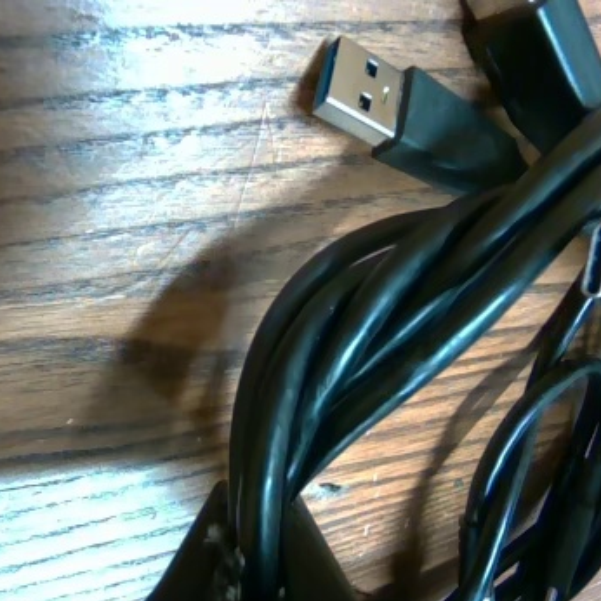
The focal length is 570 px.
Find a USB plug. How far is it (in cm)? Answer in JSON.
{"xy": [388, 105], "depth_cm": 9.0}
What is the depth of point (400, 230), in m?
0.09
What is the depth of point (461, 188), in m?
0.10
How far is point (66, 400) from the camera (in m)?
0.09
